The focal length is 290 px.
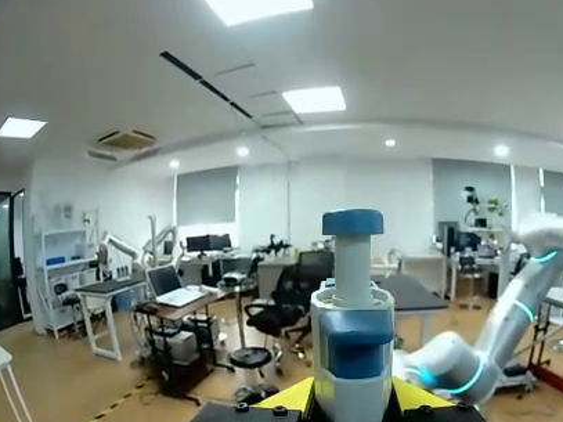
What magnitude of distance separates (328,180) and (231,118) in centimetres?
236.7

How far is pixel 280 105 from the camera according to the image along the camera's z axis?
330.0cm

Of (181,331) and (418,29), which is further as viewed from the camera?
(181,331)

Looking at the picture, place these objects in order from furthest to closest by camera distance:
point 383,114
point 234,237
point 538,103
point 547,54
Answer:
point 234,237 → point 383,114 → point 538,103 → point 547,54

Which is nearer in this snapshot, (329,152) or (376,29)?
(376,29)

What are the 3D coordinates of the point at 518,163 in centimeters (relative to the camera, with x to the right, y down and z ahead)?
(441.9, -117.8, 430.8)

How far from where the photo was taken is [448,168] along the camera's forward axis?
4.812 m

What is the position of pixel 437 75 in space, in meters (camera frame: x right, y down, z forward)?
(1.307, -1.321, 2.215)

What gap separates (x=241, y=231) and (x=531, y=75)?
17.020 feet

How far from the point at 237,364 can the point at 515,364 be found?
2.229 meters

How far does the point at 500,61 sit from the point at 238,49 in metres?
2.052

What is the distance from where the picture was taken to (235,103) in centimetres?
315.4

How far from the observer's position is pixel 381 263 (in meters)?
3.477

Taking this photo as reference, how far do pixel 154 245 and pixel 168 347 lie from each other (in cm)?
131.0

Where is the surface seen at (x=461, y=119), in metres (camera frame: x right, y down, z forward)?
(2.168, -1.283, 3.121)

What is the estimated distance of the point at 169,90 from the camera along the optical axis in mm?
2627

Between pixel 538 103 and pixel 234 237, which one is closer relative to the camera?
pixel 538 103

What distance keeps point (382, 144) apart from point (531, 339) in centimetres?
358.7

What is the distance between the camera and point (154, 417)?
5.253 feet

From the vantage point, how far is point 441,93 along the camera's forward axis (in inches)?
100.34

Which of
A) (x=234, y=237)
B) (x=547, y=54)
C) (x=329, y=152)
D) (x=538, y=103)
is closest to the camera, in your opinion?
(x=547, y=54)

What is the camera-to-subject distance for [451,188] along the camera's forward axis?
477.8 centimetres

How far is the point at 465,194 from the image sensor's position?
1948mm
